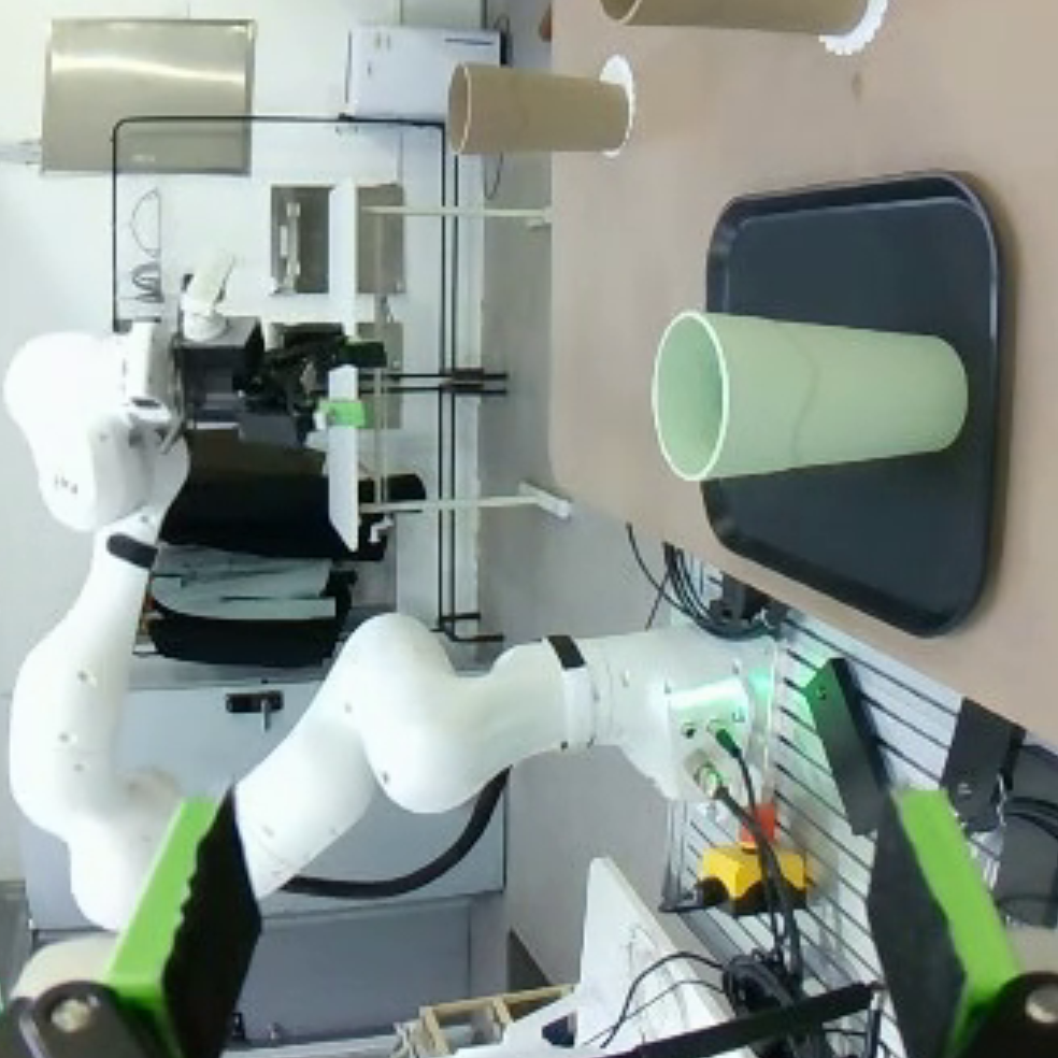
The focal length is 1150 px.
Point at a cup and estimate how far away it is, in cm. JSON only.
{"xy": [753, 398], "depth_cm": 55.1}
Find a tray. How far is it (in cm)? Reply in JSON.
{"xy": [895, 253], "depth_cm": 66.0}
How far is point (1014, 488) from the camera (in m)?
0.57
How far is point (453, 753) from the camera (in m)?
1.02
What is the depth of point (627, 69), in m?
1.04
